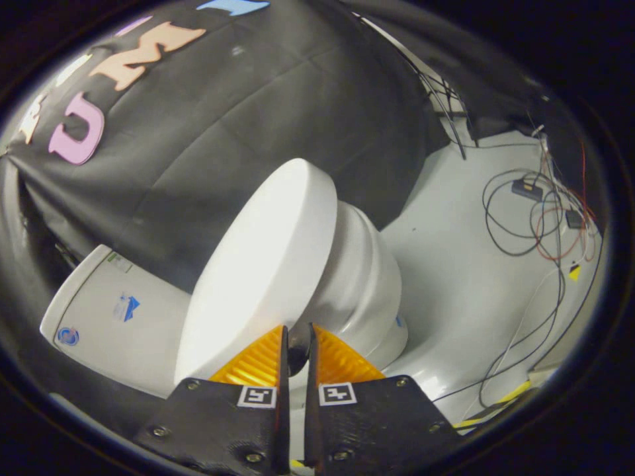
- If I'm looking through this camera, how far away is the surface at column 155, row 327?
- About 34.2 centimetres.
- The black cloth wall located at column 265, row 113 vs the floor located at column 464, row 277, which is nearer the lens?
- The floor.
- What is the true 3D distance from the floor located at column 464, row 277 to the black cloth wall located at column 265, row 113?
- About 74.2 centimetres.
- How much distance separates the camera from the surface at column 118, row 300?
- About 30.5 centimetres.
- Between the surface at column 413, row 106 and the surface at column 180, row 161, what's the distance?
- About 85.2 centimetres.
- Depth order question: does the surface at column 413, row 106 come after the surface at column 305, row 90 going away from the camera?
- Yes.
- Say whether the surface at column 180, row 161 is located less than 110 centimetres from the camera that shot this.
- Yes.
